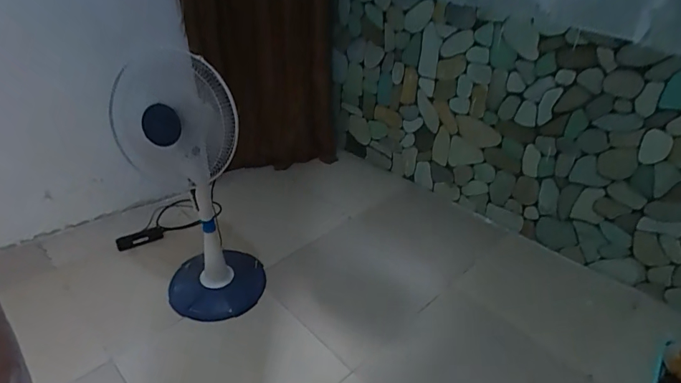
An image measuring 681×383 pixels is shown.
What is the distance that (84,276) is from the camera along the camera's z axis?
183.4cm

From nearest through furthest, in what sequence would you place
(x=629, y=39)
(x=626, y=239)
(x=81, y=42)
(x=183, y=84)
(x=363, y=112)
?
(x=183, y=84)
(x=81, y=42)
(x=629, y=39)
(x=626, y=239)
(x=363, y=112)

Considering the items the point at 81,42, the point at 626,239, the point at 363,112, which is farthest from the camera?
the point at 363,112

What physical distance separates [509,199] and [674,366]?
3.218ft

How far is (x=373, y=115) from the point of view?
8.801ft

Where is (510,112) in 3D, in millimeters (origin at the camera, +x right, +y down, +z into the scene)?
(853, -393, 2222)

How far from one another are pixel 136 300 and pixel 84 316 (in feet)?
0.615

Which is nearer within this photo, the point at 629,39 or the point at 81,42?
the point at 81,42

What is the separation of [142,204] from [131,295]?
55.5 centimetres

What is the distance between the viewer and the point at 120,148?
1.372 m

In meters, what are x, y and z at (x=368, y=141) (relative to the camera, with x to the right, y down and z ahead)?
(0.176, -0.310, 2.763)

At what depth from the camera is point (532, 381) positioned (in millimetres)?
1754

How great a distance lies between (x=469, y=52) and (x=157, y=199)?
68.66 inches

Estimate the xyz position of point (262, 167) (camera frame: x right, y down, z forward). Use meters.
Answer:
(-0.449, -0.139, 2.561)

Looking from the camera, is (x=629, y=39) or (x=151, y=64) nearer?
(x=151, y=64)

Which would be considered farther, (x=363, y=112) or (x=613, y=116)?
(x=363, y=112)

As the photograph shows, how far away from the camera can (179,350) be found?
1642mm

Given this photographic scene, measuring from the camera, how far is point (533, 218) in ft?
7.392

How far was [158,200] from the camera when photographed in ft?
7.233

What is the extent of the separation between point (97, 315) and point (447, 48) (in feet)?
6.549

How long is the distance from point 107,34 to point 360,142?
167.1cm

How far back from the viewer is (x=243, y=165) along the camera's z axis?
2438mm

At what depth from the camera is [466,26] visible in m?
2.190
